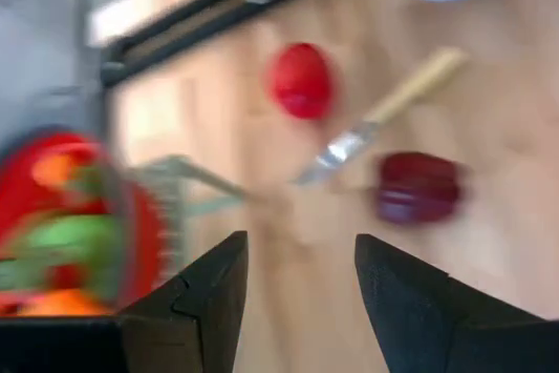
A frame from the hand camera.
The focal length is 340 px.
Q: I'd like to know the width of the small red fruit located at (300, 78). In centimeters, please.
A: 6.4 centimeters
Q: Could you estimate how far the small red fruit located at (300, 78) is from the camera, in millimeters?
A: 345 millimeters
